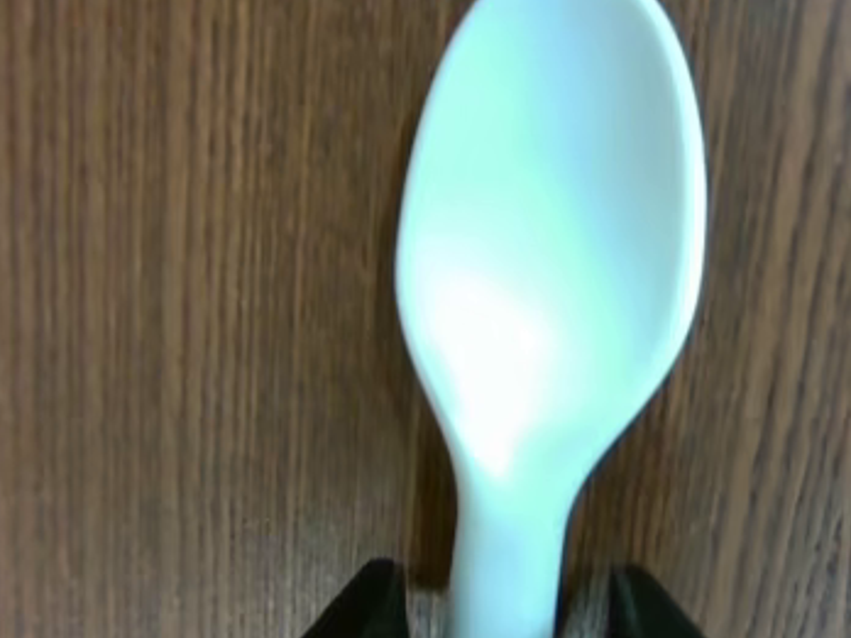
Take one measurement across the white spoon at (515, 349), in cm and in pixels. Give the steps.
True span ~ 3.0 cm
Edges: (410, 345), (674, 356)
Apparent span = sqrt((674 - 410)**2 + (356 - 345)**2) = 264 px
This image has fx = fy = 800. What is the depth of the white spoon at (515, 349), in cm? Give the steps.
Distance from the camera = focal length * true span / apparent span = 800 * 3.0 / 264 = 9.1 cm
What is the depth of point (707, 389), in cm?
9.3
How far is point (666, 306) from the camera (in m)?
0.086
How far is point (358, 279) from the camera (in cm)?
10.0
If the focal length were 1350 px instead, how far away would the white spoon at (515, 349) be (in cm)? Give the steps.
Distance from the camera = focal length * true span / apparent span = 1350 * 3.0 / 264 = 15.3 cm
